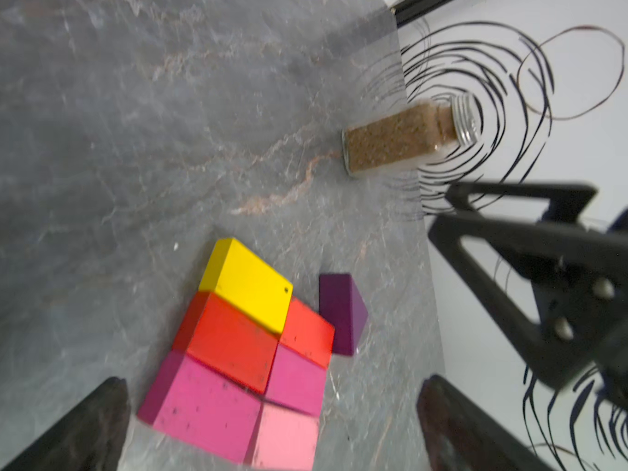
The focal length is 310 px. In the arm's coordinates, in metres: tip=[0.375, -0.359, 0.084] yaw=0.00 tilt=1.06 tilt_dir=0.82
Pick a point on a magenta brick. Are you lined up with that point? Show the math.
Magenta brick: at (196, 408)
Where the gripper would land if it went straight down: (144, 357)
Error right in the picture ≈ 0.019 m
Error up in the picture ≈ -0.022 m
Picture right, in the arm's axes = (cos(yaw), sin(yaw)) = (cos(0.00), sin(0.00)) = (1.000, 0.000)
Picture up, in the arm's axes = (-sin(yaw), cos(yaw)) = (0.000, 1.000)
Move = error right × picture right + error up × picture up = 0.019 × (1.000, 0.000) + (-0.022) × (0.000, 1.000) = (0.019, -0.022) m
New position = tip + move = (0.375, -0.359) + (0.019, -0.022) = (0.394, -0.381) m
Distance to move = √(0.019² + (-0.022)²) = 0.029 m
Lined up (within 0.02 m)? 0.029 ≥ 0.02, so no
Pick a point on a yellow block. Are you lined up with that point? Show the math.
Yellow block: at (239, 277)
Where the gripper would land if it went straight down: (144, 357)
Error right in the picture ≈ 0.044 m
Error up in the picture ≈ 0.034 m
Picture right, in the arm's axes = (cos(yaw), sin(yaw)) = (cos(0.00), sin(0.00)) = (1.000, 0.000)
Picture up, in the arm's axes = (-sin(yaw), cos(yaw)) = (0.000, 1.000)
Move = error right × picture right + error up × picture up = 0.044 × (1.000, 0.000) + 0.034 × (0.000, 1.000) = (0.044, 0.034) m
New position = tip + move = (0.375, -0.359) + (0.044, 0.034) = (0.419, -0.325) m
Distance to move = √(0.044² + 0.034²) = 0.056 m
Lined up (within 0.02 m)? 0.056 ≥ 0.02, so no
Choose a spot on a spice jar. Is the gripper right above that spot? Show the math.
Spice jar: at (392, 144)
Where the gripper would land if it went straight down: (144, 357)
Error right in the picture ≈ 0.199 m
Error up in the picture ≈ 0.150 m
Picture right, in the arm's axes = (cos(yaw), sin(yaw)) = (cos(0.00), sin(0.00)) = (1.000, 0.000)
Picture up, in the arm's axes = (-sin(yaw), cos(yaw)) = (0.000, 1.000)
Move = error right × picture right + error up × picture up = 0.199 × (1.000, 0.000) + 0.150 × (0.000, 1.000) = (0.199, 0.150) m
New position = tip + move = (0.375, -0.359) + (0.199, 0.150) = (0.574, -0.209) m
Distance to move = √(0.199² + 0.150²) = 0.249 m
Lined up (within 0.02 m)? 0.249 ≥ 0.02, so no
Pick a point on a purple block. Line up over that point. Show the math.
Purple block: at (343, 309)
Where the gripper would land if it went straight down: (144, 357)
Error right in the picture ≈ 0.148 m
Error up in the picture ≈ 0.013 m
Picture right, in the arm's axes = (cos(yaw), sin(yaw)) = (cos(0.00), sin(0.00)) = (1.000, 0.000)
Picture up, in the arm's axes = (-sin(yaw), cos(yaw)) = (0.000, 1.000)
Move = error right × picture right + error up × picture up = 0.148 × (1.000, 0.000) + 0.013 × (0.000, 1.000) = (0.148, 0.013) m
New position = tip + move = (0.375, -0.359) + (0.148, 0.013) = (0.523, -0.346) m
Distance to move = √(0.148² + 0.013²) = 0.149 m
Lined up before moving (within 0.02 m)? 0.149 ≥ 0.02, so no
